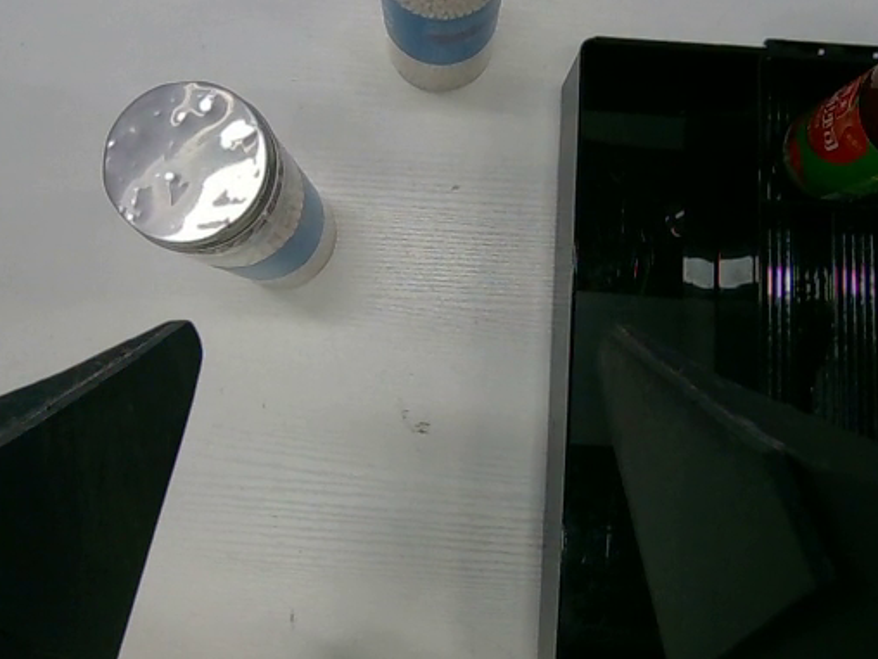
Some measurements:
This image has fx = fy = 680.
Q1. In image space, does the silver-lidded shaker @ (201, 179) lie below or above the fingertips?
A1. Above.

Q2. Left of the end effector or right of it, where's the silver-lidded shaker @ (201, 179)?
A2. left

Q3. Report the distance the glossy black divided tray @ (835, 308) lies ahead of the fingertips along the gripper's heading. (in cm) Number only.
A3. 12.3

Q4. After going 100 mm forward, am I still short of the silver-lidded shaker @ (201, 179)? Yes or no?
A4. No.

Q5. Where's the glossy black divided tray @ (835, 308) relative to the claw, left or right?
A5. right

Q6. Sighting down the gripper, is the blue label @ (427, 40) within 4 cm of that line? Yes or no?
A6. No.

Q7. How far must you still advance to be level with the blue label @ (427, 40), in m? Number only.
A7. 0.197

